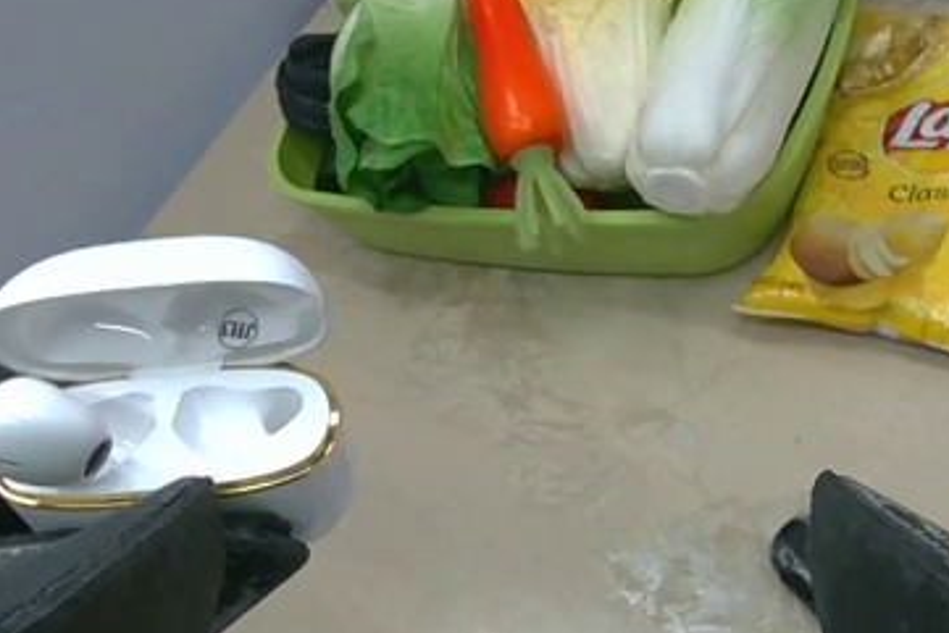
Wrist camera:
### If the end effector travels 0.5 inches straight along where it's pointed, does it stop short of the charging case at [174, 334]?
Yes

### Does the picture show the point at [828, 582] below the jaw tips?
Yes

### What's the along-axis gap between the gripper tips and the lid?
~0.9 inches

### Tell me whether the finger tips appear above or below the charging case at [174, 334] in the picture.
Below

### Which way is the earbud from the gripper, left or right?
Left

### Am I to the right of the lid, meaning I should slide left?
Yes

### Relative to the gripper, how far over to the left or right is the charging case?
Left by 2.0 inches

